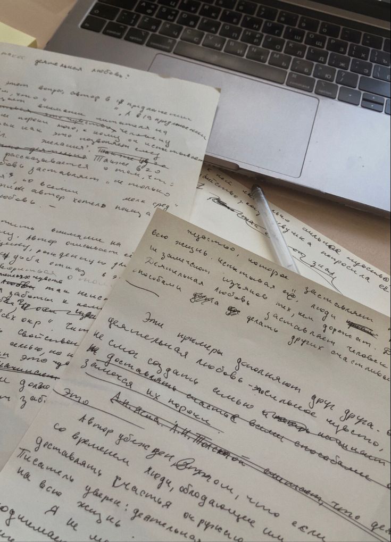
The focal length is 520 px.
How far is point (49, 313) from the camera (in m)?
0.34
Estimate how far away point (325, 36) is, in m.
0.45
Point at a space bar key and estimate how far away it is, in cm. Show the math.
Pixel: (230, 62)
Edges: (175, 47), (284, 77)
Apparent size = sqrt((284 - 175)**2 + (77 - 47)**2) = 113 px
Actual size ~ 9.3 cm
Distance = focal length * actual size / apparent size = 520 * 9.3 / 113 = 42.8 cm
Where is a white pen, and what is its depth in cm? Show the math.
Pixel: (273, 230)
Edges: (253, 185), (296, 272)
Apparent size = sqrt((296 - 253)**2 + (272 - 185)**2) = 97 px
Actual size ~ 7.0 cm
Distance = focal length * actual size / apparent size = 520 * 7.0 / 97 = 37.5 cm
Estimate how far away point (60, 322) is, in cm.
33.6
